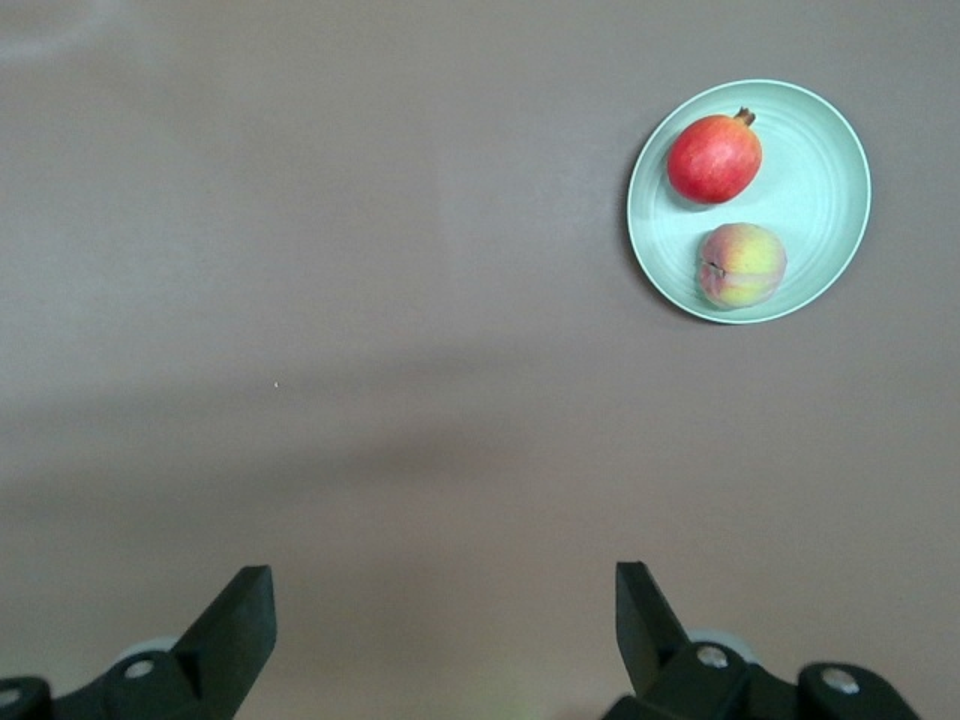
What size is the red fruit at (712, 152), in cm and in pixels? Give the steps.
True span ≈ 7.4 cm
Edge pixels: (705, 117), (722, 201)
Span in pixels = √((722 − 705)² + (201 − 117)²) = 86 px
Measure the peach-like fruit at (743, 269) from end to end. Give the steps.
True span ≈ 7.7 cm
Edge pixels: (743, 222), (743, 306)
Span in pixels = 306 − 222 = 84 px
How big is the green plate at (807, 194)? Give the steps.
True span ≈ 23.0 cm
Edge pixels: (660, 290), (838, 112)
Span in pixels = √((838 − 660)² + (290 − 112)²) = 252 px
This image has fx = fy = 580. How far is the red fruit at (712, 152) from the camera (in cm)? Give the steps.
Depth = focal length × true span / span in pixels = 580 × 7.4 / 86 = 49.9 cm
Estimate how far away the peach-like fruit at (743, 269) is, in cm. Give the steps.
Depth = focal length × true span / span in pixels = 580 × 7.7 / 84 = 53.2 cm
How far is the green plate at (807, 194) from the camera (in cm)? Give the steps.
Depth = focal length × true span / span in pixels = 580 × 23.0 / 252 = 52.9 cm
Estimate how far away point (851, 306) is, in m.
0.578
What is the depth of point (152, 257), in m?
0.623
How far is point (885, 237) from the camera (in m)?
0.564
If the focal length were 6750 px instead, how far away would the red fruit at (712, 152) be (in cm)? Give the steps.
Depth = focal length × true span / span in pixels = 6750 × 7.4 / 86 = 580.8 cm
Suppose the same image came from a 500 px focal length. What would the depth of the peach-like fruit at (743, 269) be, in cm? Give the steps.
Depth = focal length × true span / span in pixels = 500 × 7.7 / 84 = 45.8 cm
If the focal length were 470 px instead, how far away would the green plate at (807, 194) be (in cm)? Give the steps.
Depth = focal length × true span / span in pixels = 470 × 23.0 / 252 = 42.9 cm
